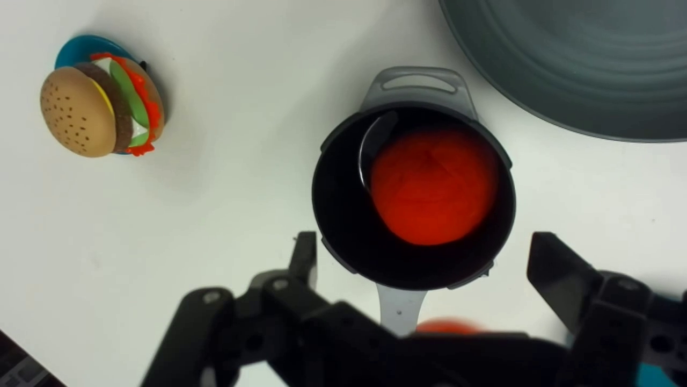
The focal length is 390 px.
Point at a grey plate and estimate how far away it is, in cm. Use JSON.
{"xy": [583, 58], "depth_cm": 23.4}
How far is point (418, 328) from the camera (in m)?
0.355
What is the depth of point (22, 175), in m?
0.401
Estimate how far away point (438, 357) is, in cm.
8.2
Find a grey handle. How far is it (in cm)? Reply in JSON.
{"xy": [454, 100], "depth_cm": 19.9}
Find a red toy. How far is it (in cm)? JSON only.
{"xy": [435, 170], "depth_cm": 21.2}
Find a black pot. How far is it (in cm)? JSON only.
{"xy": [406, 266], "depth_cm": 24.9}
